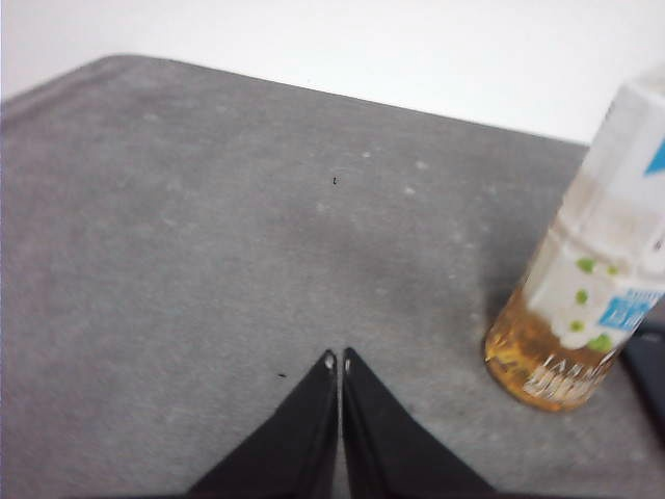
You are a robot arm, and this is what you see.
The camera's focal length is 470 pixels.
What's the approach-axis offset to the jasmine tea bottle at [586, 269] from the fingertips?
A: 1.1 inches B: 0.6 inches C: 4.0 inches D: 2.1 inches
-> C
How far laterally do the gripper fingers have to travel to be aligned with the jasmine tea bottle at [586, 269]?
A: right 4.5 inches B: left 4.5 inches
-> A
